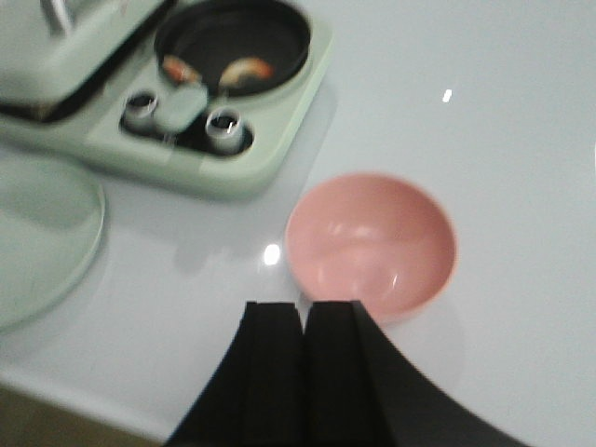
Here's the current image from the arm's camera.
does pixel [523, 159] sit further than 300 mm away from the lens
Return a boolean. True
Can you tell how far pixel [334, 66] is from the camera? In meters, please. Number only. 0.601
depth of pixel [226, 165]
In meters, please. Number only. 0.411
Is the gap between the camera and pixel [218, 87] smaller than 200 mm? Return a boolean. False
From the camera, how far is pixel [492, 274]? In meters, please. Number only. 0.405
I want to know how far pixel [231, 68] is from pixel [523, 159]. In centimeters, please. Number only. 32.3
